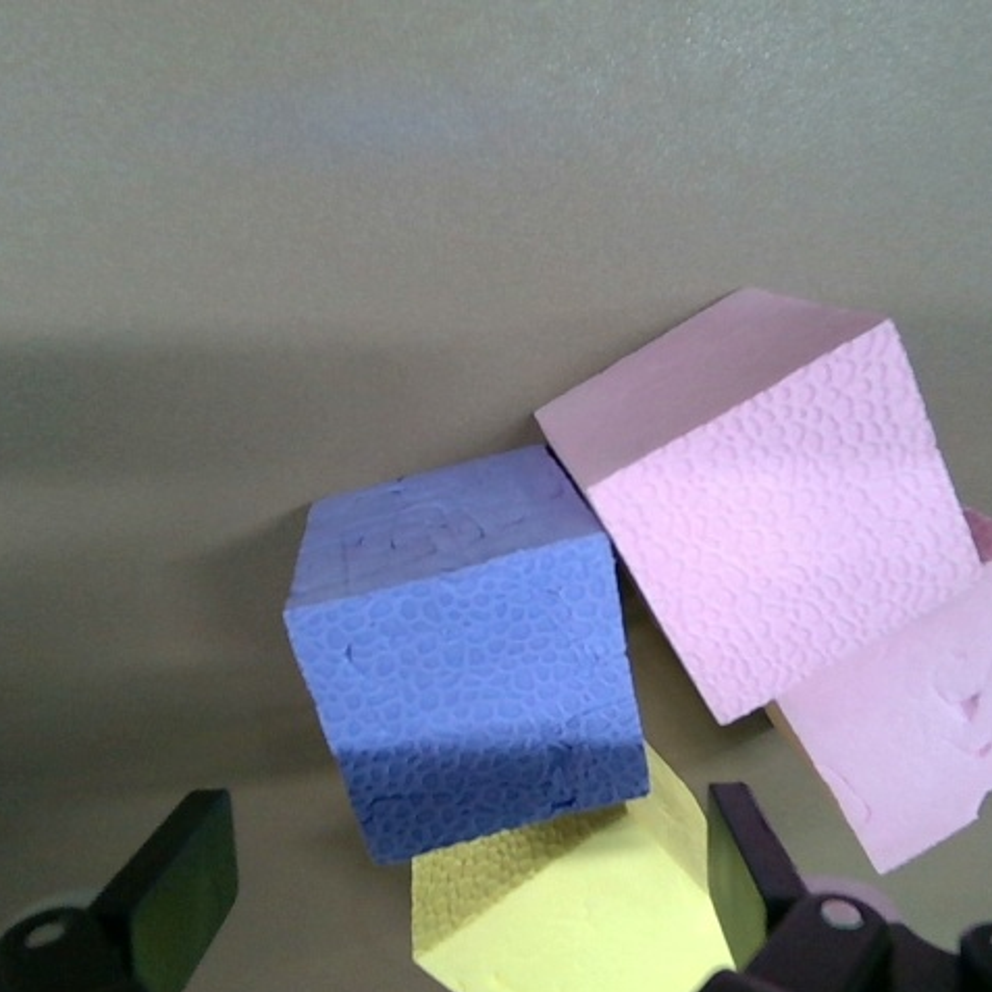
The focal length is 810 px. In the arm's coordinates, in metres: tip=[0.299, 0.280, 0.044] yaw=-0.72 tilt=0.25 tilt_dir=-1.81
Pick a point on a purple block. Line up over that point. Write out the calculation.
Purple block: at (460, 647)
Spot straight below the gripper: (474, 795)
Error right in the image ≈ -0.002 m
Error up in the image ≈ 0.038 m
Image right, in the arm's axes = (cos(yaw), sin(yaw)) = (cos(-0.72), sin(-0.72)) = (0.752, -0.659)
Image up, in the arm's axes = (-sin(yaw), cos(yaw)) = (0.659, 0.752)
Move = error right × image right + error up × image up = -0.002 × (0.752, -0.659) + 0.038 × (0.659, 0.752) = (0.024, 0.030) m
Target = tip + move = (0.299, 0.280) + (0.024, 0.030) = (0.323, 0.310) m
Distance to move = √(0.024² + 0.030²) = 0.038 m
Lined up already (within 0.02 m)? 0.038 ≥ 0.02, so no
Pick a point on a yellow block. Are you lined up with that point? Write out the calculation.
Yellow block: at (564, 916)
Spot straight below the gripper: (474, 795)
Error right in the image ≈ 0.018 m
Error up in the image ≈ -0.028 m
Image right, in the arm's axes = (cos(yaw), sin(yaw)) = (cos(-0.72), sin(-0.72)) = (0.752, -0.659)
Image up, in the arm's axes = (-sin(yaw), cos(yaw)) = (0.659, 0.752)
Move = error right × image right + error up × image up = 0.018 × (0.752, -0.659) + (-0.028) × (0.659, 0.752) = (-0.005, -0.033) m
Target = tip + move = (0.299, 0.280) + (-0.005, -0.033) = (0.294, 0.247) m
Distance to move = √((-0.005)² + (-0.033)²) = 0.033 m
Lined up (within 0.02 m)? 0.033 ≥ 0.02, so no
